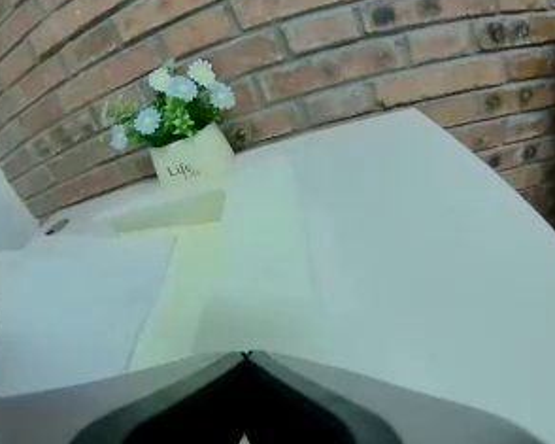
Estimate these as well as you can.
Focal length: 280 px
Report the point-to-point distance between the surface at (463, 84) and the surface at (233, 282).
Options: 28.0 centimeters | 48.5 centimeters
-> 48.5 centimeters
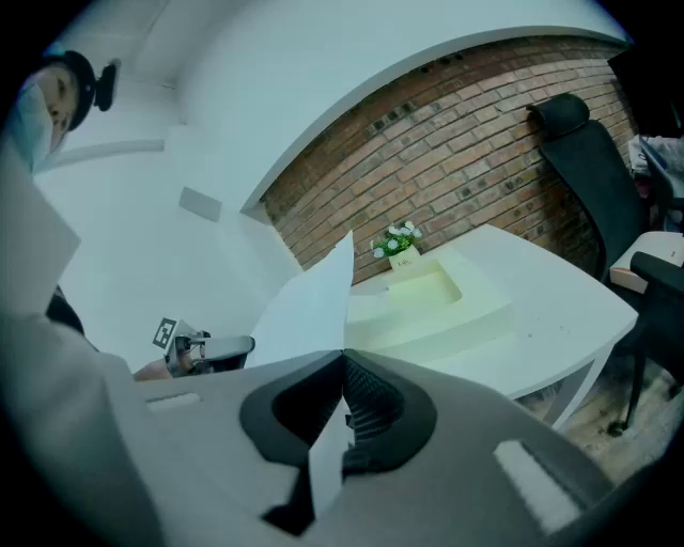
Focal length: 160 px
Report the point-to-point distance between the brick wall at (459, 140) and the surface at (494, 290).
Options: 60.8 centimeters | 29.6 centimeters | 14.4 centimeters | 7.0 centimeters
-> 60.8 centimeters
